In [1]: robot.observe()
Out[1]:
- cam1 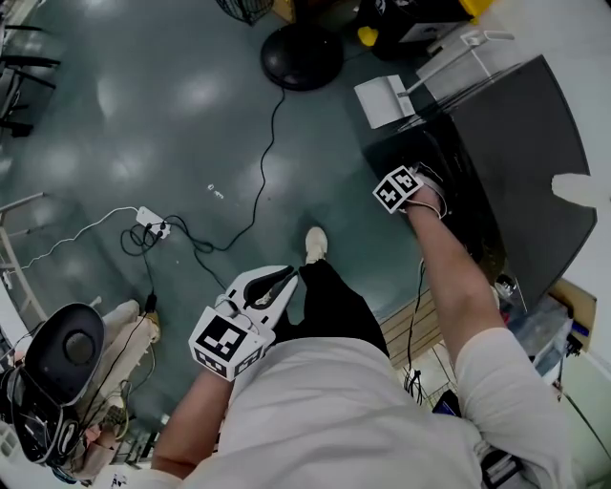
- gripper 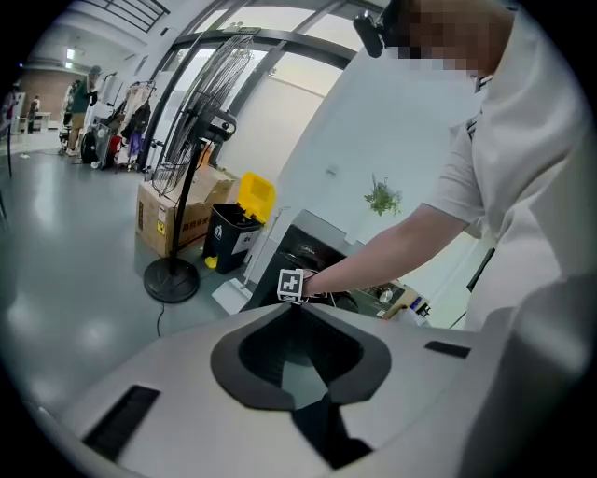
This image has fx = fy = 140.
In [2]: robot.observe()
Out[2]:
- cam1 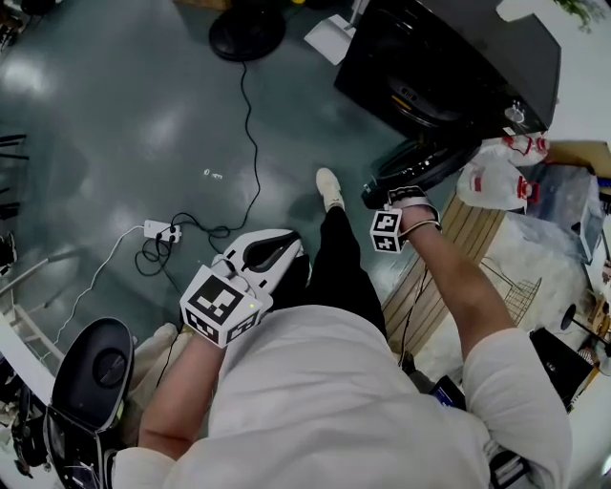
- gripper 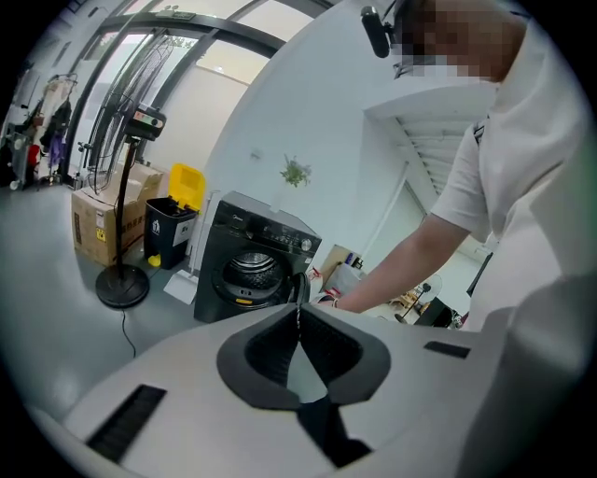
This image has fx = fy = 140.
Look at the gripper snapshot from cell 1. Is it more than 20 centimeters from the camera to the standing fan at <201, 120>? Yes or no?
yes
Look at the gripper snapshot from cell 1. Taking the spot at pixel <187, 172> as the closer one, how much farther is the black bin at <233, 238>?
My estimate is 43.3 centimeters.
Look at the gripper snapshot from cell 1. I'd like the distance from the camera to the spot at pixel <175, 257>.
Maybe 75.4 centimeters.
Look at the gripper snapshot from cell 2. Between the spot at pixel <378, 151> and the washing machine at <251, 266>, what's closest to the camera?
The washing machine at <251, 266>, I think.
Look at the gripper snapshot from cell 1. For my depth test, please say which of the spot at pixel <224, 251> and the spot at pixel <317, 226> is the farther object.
The farther one is the spot at pixel <224, 251>.
